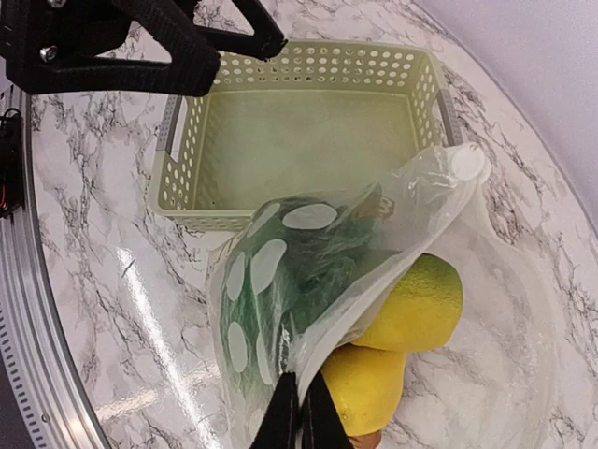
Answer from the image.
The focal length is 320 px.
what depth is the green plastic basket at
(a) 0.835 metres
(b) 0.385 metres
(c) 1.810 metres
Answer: (b) 0.385 metres
